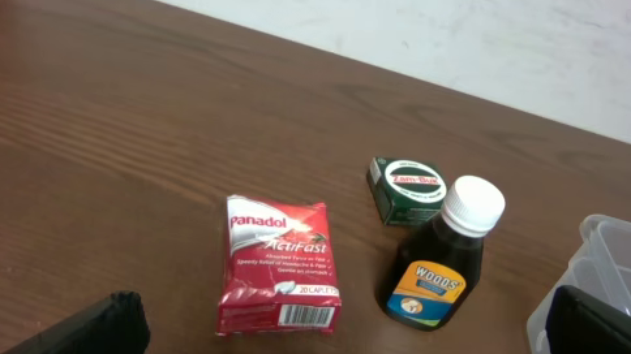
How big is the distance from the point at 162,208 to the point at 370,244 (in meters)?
0.160

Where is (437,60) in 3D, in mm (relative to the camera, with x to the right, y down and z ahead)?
(174, -167, 590)

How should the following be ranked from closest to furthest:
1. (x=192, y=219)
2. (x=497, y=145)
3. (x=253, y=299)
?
(x=253, y=299) → (x=192, y=219) → (x=497, y=145)

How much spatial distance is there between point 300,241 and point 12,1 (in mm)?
504

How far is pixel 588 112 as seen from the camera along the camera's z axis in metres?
0.585

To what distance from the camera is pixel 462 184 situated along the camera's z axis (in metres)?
0.228

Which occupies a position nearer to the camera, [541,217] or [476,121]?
[541,217]

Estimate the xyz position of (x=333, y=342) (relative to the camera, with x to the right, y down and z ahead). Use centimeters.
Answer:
(1.1, 10.2, 26.4)

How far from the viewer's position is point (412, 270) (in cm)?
25.2

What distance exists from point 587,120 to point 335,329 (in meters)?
0.531

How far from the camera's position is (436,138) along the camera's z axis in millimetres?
485

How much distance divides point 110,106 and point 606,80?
61.4 centimetres

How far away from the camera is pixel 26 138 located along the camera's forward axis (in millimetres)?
345

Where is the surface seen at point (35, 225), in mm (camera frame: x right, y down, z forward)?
(-181, 32, 284)

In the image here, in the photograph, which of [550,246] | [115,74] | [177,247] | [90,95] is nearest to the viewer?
[177,247]

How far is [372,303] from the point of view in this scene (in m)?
0.292

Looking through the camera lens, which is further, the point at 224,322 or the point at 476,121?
the point at 476,121

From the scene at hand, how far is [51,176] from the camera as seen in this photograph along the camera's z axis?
0.319 metres

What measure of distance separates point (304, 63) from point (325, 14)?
0.275 feet

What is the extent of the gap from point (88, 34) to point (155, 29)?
0.266 feet

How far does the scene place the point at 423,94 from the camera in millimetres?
574

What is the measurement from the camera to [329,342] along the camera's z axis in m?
0.263

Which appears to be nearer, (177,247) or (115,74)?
(177,247)
